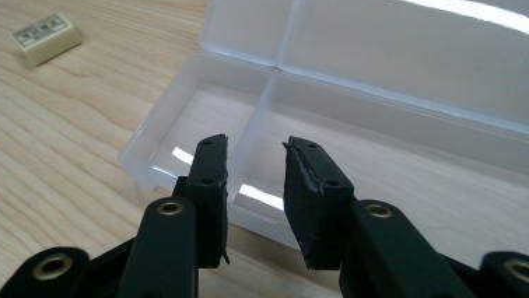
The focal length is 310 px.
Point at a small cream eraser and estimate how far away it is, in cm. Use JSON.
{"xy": [49, 37], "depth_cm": 17.7}
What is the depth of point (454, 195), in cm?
12.9
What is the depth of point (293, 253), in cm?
11.9
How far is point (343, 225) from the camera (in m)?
0.075
